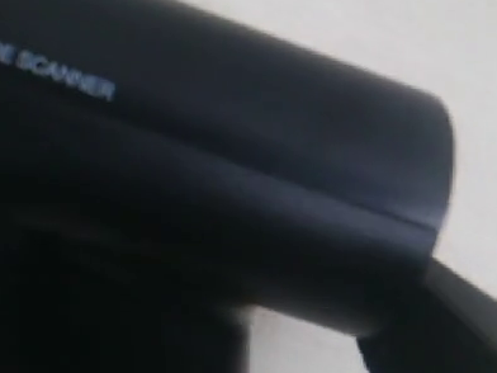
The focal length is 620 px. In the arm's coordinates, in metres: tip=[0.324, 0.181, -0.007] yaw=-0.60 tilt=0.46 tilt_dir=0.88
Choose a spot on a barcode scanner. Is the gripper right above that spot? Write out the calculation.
Barcode scanner: pixel (167, 169)
Spot straight below the gripper: (156, 263)
Offset right in the picture: about -0.002 m
Offset up in the picture: about 0.018 m
Picture right, in the arm's axes = (cos(yaw), sin(yaw)) = (cos(-0.60), sin(-0.60)) = (0.825, -0.565)
Picture up, in the arm's axes = (-sin(yaw), cos(yaw)) = (0.565, 0.825)
Move = offset right * picture right + offset up * picture up = -0.002 * (0.825, -0.565) + 0.018 * (0.565, 0.825) = (0.009, 0.016) m
Goal = tip + move = (0.324, 0.181) + (0.009, 0.016) = (0.333, 0.197) m
Length of the move = sqrt(0.009^2 + 0.016^2) = 0.018 m
Lined up (within 0.02 m)? 0.018 < 0.02, so yes
